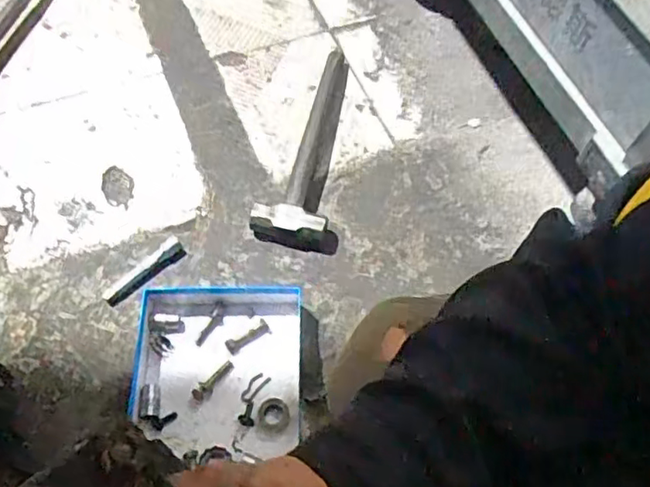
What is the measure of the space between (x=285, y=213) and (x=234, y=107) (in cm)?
28.6

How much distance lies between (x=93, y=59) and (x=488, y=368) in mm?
1021

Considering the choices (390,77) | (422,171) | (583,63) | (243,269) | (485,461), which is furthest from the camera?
(390,77)

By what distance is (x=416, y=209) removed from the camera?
944mm

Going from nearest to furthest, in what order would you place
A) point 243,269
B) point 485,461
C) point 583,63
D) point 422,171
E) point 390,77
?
point 485,461 < point 583,63 < point 243,269 < point 422,171 < point 390,77

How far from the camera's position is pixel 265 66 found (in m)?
1.113

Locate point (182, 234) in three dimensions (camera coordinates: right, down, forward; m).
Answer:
(-0.215, -0.013, 0.912)

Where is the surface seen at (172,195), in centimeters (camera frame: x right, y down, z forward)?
(-24.1, -7.5, 95.1)

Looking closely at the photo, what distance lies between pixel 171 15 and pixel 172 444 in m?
0.844

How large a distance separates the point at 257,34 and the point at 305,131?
0.270 m

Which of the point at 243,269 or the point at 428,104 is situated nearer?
the point at 243,269

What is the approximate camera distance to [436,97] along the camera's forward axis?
1088 millimetres

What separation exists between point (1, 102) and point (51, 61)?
0.123 meters

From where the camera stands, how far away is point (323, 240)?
894 millimetres

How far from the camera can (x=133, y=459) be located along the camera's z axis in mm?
737

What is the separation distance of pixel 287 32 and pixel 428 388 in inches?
37.85

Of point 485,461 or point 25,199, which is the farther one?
point 25,199

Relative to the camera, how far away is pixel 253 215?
0.879 meters

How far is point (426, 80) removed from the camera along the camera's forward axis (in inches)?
43.63

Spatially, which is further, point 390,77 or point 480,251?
point 390,77

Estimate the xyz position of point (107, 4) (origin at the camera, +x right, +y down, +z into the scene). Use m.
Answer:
(-0.429, -0.474, 1.195)

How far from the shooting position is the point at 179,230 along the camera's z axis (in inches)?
36.11

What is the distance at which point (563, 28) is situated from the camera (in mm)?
773
